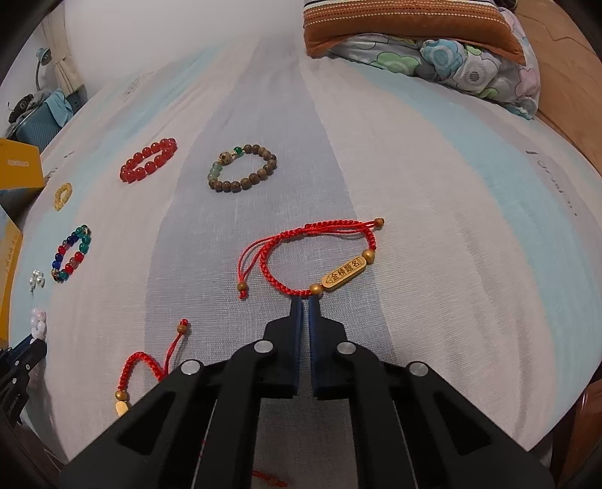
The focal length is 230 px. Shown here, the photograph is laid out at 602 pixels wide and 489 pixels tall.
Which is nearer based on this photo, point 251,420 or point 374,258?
point 251,420

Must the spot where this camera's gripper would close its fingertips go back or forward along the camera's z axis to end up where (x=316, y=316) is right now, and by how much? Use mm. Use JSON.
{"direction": "back", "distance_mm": 25}

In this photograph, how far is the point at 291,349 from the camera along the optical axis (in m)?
0.082

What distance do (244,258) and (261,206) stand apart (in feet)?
0.144

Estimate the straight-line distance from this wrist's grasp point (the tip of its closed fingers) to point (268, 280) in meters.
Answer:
0.029

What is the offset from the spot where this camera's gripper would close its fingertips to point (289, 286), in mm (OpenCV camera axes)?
(-12, -14, 1)

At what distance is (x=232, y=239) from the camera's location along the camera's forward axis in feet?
0.487

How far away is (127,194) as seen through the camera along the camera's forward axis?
185 mm

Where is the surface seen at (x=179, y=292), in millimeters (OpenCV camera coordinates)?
(-80, 29, 127)

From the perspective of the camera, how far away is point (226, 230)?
15.3 centimetres

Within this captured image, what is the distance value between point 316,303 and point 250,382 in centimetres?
6.2

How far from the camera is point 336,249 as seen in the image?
142mm

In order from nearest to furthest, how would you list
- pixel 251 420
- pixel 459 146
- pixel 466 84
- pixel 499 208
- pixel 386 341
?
pixel 251 420, pixel 386 341, pixel 499 208, pixel 459 146, pixel 466 84

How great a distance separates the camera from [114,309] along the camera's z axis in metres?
0.118

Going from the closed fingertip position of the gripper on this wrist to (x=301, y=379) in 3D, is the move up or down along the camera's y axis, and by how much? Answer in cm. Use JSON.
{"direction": "down", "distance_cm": 2.9}

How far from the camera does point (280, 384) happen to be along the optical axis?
0.066 meters

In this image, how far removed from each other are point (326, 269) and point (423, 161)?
6.08 inches

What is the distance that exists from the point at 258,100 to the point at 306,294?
1.048 feet

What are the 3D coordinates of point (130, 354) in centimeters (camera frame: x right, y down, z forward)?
(-11.2, 6.8, 10.2)

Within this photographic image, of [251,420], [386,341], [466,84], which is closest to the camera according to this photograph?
[251,420]

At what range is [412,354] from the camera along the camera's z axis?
0.105 meters

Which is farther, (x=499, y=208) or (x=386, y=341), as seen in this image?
(x=499, y=208)

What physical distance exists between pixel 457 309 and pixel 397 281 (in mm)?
44

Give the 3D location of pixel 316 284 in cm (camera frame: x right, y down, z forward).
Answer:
(0.5, 2.1, 12.7)

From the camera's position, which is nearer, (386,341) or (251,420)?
(251,420)

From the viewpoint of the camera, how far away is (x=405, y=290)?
0.413ft

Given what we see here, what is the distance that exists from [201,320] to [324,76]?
50.1 centimetres
